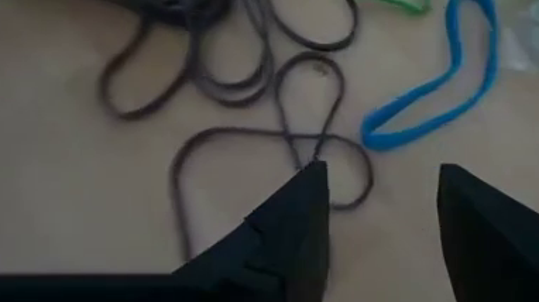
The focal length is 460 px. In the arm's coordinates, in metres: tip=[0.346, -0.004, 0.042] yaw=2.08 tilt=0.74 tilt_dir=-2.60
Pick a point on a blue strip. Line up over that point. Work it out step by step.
Blue strip: pixel (383, 141)
Spot straight below the gripper: (371, 214)
Error right in the picture ≈ 0.005 m
Error up in the picture ≈ 0.025 m
Picture right, in the arm's axes = (cos(yaw), sin(yaw)) = (cos(2.08), sin(2.08)) = (-0.487, 0.873)
Picture up, in the arm's axes = (-sin(yaw), cos(yaw)) = (-0.873, -0.487)
Move = error right * picture right + error up * picture up = 0.005 * (-0.487, 0.873) + 0.025 * (-0.873, -0.487) = (-0.024, -0.008) m
New position = tip + move = (0.346, -0.004) + (-0.024, -0.008) = (0.322, -0.012) m
Length of the move = sqrt((-0.024)^2 + (-0.008)^2) = 0.025 m
Already lined up (within 0.02 m)? 0.025 >= 0.02, so no
